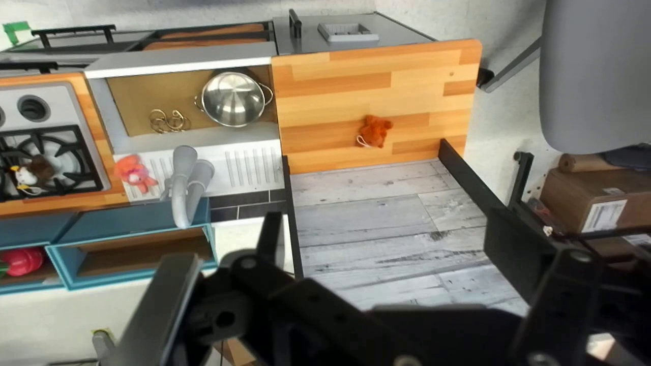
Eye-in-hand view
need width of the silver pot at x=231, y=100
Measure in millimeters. Roughly 117 mm
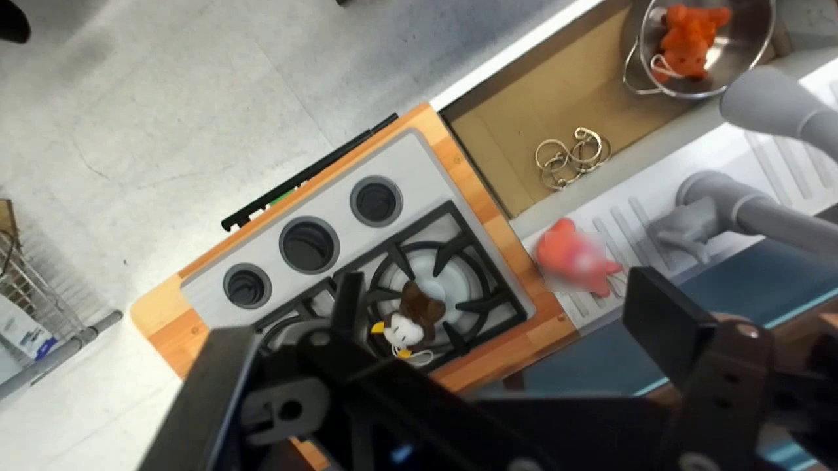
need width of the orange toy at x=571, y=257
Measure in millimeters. Roughly 42 mm
